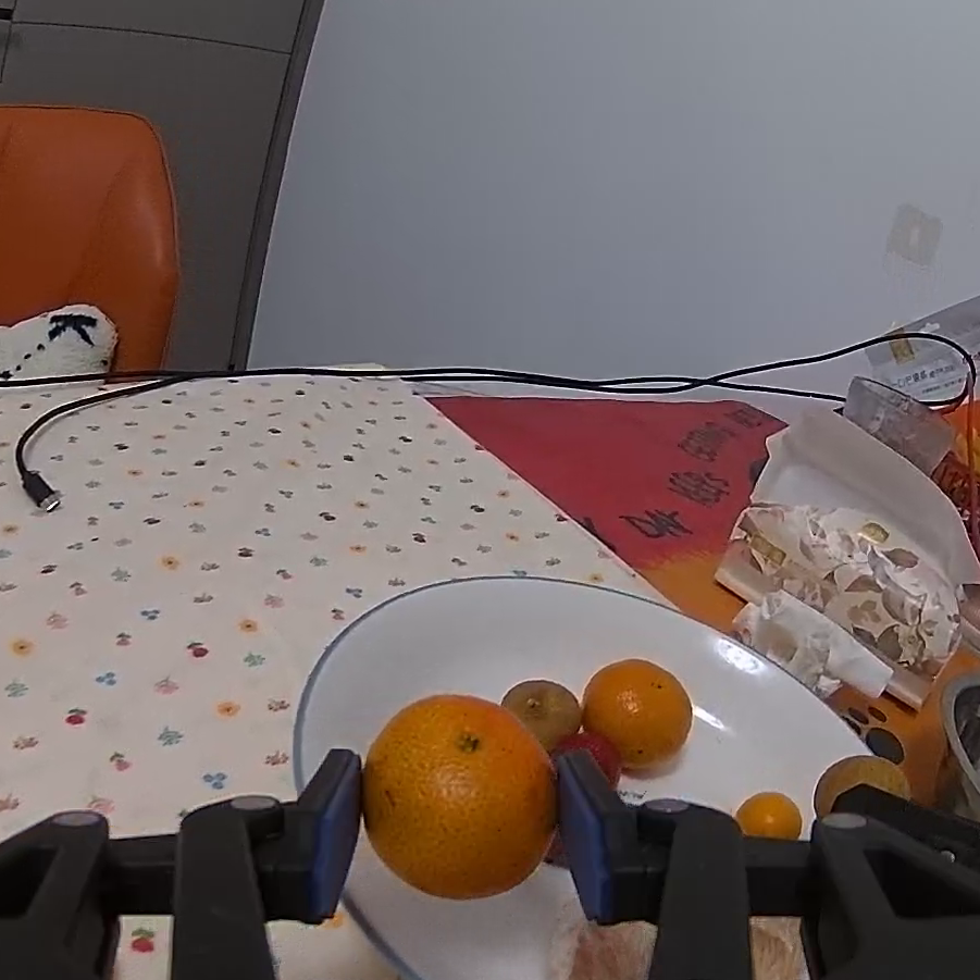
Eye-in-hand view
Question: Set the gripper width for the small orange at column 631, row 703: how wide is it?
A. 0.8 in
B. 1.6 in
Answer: B. 1.6 in

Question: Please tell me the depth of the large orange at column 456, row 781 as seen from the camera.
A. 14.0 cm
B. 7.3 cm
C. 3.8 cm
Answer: A. 14.0 cm

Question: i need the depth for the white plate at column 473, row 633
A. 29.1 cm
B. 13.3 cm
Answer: A. 29.1 cm

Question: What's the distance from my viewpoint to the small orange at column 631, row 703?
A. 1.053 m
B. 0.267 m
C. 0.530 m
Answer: B. 0.267 m

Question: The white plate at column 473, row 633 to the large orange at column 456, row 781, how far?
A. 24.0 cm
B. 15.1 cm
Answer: B. 15.1 cm

